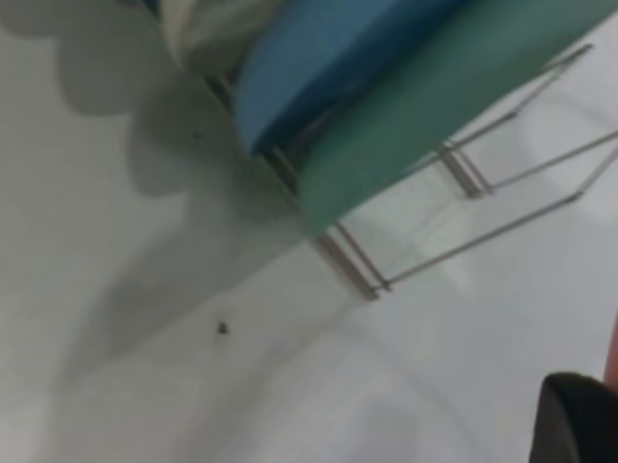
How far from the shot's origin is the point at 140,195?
31.3 centimetres

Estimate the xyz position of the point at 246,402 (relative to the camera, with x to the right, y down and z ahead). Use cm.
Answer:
(-2.3, 6.4, 31.3)

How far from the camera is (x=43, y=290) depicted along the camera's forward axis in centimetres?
28.5

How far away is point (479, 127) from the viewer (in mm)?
421

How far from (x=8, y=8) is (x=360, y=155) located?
14.9 centimetres

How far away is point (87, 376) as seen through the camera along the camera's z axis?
285mm

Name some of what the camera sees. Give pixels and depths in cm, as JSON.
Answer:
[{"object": "teal plate", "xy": [479, 57], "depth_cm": 21.9}, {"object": "blue plate", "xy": [368, 15], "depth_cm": 21.5}]

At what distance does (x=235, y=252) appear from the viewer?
32.8 centimetres

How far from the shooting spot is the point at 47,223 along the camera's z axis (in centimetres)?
29.2

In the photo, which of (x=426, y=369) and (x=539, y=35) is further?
(x=426, y=369)

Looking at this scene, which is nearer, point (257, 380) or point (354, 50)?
point (354, 50)

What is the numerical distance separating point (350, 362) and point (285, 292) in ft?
0.131

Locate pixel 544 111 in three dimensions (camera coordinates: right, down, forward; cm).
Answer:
(12.2, -6.3, 44.8)

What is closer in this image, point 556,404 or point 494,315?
point 556,404

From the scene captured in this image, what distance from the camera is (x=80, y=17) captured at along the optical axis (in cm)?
32.0

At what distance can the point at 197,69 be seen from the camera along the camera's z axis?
0.299 meters

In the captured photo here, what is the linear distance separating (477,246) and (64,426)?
208 millimetres

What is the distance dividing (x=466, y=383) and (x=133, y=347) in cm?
15.3
